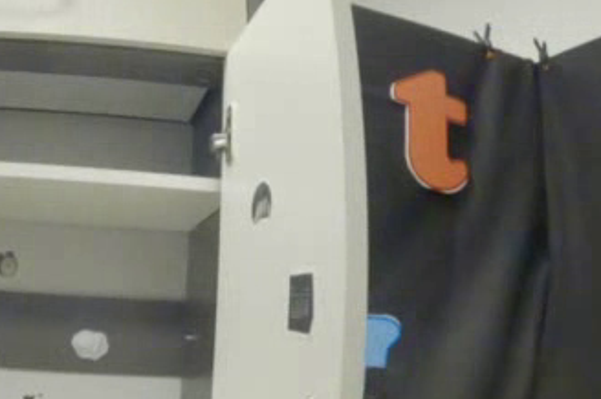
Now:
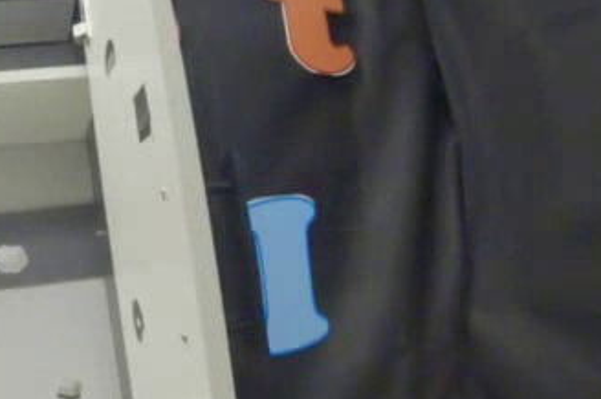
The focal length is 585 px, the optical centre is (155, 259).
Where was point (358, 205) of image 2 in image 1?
[441, 332]
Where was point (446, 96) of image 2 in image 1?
[547, 221]
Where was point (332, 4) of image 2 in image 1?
[455, 113]
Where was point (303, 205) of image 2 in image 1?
[390, 326]
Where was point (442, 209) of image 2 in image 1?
[520, 338]
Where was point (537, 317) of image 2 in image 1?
out of view
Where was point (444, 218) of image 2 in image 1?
[519, 348]
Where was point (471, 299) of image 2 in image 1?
out of view
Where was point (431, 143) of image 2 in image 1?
[523, 270]
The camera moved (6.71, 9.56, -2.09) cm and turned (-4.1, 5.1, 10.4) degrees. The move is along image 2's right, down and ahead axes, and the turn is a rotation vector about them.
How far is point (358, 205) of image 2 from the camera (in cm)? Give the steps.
Same point in image 1: (441, 332)
Lens distortion: too large to triangulate
Depth by eye ≈ 107.4 cm
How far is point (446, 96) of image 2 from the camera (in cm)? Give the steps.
Same point in image 1: (547, 221)
Lens distortion: too large to triangulate
Depth by eye ≈ 112.8 cm
